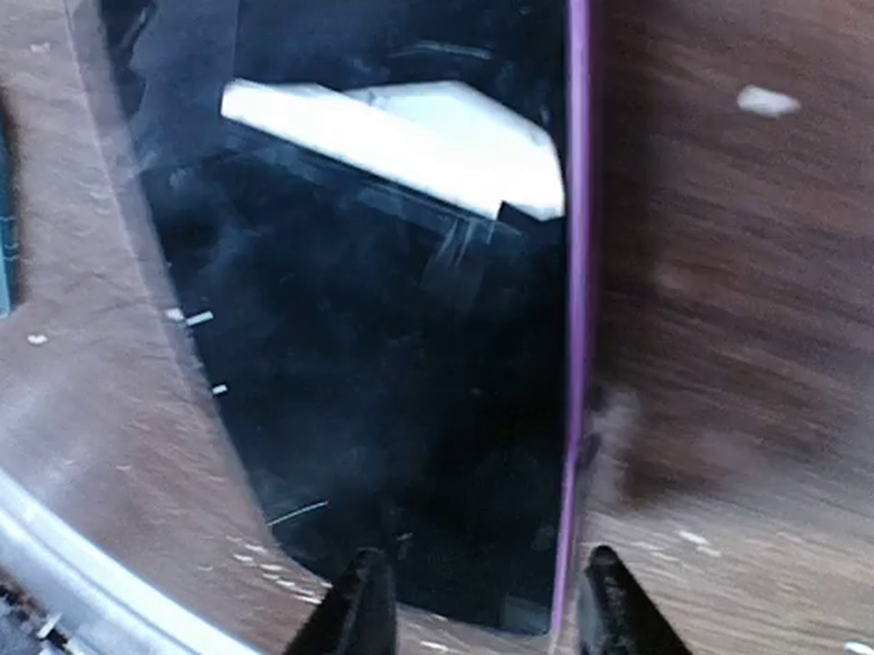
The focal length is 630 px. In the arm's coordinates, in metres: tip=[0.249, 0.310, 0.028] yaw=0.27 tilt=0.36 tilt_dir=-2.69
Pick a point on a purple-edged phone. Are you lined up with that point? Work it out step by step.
Purple-edged phone: pixel (373, 206)
Spot straight below the gripper: (503, 531)
Error right in the image ≈ -0.017 m
Error up in the image ≈ 0.059 m
Image right, in the arm's axes = (cos(yaw), sin(yaw)) = (cos(0.27), sin(0.27)) = (0.964, 0.267)
Image up, in the arm's axes = (-sin(yaw), cos(yaw)) = (-0.267, 0.964)
Move = error right × image right + error up × image up = -0.017 × (0.964, 0.267) + 0.059 × (-0.267, 0.964) = (-0.032, 0.052) m
Goal = tip + move = (0.249, 0.310) + (-0.032, 0.052) = (0.217, 0.362) m
Length of the move = √((-0.032)² + 0.052²) = 0.061 m
Lined up (within 0.02 m)? 0.061 ≥ 0.02, so no
